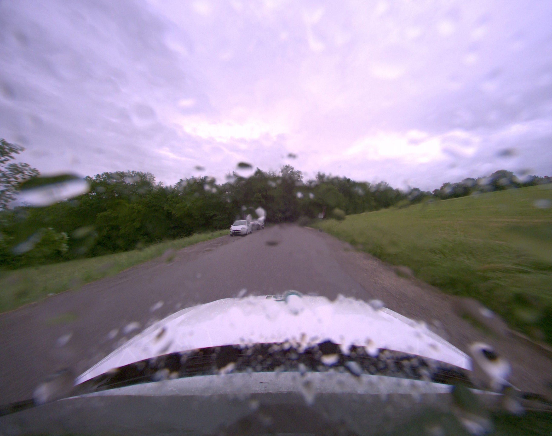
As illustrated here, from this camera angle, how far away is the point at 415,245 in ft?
21.7

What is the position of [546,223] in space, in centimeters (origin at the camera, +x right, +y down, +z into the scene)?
(1047, 26, 810)

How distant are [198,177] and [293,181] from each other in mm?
28885

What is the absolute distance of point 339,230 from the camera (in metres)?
17.8

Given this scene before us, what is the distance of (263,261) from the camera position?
22.8 feet

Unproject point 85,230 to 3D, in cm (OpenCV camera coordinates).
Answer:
(-4718, 327, 5026)

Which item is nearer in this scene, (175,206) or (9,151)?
(9,151)

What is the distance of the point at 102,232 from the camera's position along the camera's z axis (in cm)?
4931

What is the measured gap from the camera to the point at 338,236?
17.1m

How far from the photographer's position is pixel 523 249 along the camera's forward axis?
381cm

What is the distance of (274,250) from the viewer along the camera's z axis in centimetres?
941

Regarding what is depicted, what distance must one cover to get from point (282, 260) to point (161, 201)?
5229 centimetres

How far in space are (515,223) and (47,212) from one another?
264ft

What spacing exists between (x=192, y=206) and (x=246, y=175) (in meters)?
14.2

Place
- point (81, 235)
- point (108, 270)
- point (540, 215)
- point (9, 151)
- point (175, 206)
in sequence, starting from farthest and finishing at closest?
point (81, 235)
point (175, 206)
point (540, 215)
point (9, 151)
point (108, 270)

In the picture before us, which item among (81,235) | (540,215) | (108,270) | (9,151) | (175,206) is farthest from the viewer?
(81,235)

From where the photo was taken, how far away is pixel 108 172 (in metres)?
64.0

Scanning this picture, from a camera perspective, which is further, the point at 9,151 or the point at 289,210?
the point at 289,210

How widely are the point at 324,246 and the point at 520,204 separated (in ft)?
52.5

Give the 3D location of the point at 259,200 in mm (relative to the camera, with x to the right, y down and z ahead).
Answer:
(-4560, -3501, 46153)

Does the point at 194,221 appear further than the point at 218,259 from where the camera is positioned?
Yes

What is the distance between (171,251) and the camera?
10.8 m

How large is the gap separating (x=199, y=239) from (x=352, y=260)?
41.0ft
